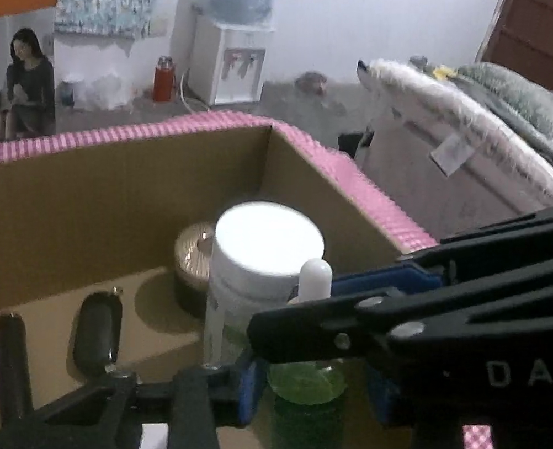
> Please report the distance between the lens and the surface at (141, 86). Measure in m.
1.714
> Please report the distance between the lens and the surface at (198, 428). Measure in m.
0.071
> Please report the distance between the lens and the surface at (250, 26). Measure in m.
1.565
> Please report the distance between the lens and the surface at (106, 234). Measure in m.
0.264
